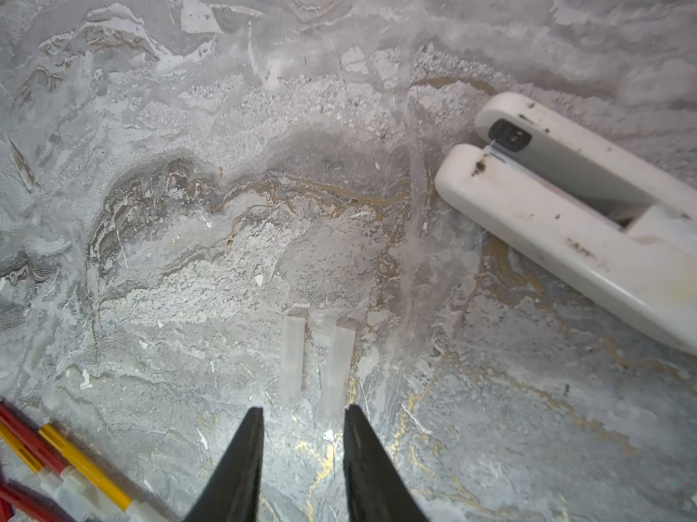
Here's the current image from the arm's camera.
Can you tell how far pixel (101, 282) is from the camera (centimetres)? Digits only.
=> 18.9
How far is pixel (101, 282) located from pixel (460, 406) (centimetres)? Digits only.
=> 24.1
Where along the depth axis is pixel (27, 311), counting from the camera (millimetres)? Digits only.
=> 203
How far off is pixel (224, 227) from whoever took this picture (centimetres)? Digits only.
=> 17.3
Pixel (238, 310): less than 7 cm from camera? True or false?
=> False
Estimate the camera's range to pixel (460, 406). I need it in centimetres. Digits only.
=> 14.8
